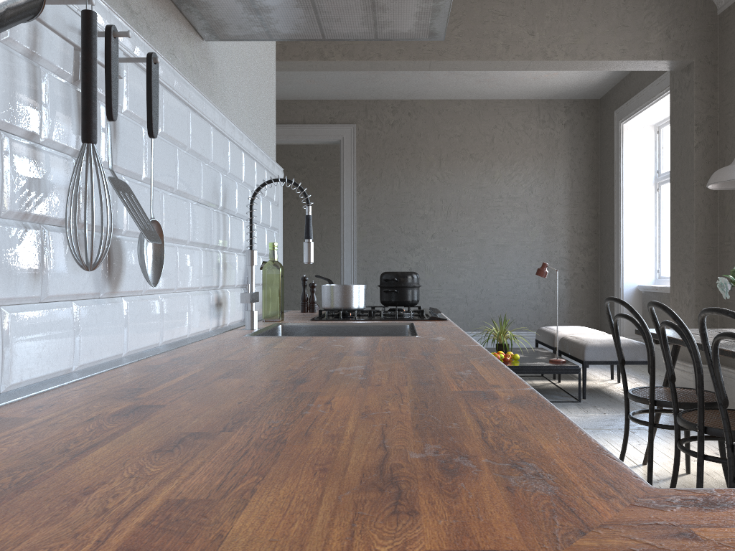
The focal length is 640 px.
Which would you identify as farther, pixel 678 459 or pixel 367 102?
pixel 367 102

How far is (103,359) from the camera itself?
1149 millimetres

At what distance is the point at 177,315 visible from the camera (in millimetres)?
1535

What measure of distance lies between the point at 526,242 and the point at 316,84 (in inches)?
130

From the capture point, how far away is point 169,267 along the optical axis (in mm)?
1475

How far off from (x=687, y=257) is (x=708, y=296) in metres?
0.36

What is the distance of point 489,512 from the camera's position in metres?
0.44

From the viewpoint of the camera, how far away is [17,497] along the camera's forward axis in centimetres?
47

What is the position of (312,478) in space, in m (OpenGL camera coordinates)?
(-0.07, -0.16, -0.51)

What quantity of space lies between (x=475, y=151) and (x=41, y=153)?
7.59 m

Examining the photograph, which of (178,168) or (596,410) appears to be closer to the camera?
(178,168)

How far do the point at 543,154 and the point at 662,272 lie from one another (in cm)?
213

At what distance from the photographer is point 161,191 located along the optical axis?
1.44m

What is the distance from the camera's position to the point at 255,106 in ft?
8.49

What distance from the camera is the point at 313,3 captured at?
163 cm

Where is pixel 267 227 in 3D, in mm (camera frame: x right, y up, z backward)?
(-528, 201, -2633)

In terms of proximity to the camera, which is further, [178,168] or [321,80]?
[321,80]

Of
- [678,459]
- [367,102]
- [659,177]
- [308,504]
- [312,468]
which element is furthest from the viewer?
[367,102]

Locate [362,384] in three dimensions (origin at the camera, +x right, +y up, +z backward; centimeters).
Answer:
(-5, -16, -94)

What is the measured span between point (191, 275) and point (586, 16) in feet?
15.2

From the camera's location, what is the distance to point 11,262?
0.87m

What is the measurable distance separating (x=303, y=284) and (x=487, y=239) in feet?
18.7

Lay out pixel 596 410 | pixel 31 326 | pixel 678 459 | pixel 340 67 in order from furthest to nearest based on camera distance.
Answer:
pixel 340 67
pixel 596 410
pixel 678 459
pixel 31 326
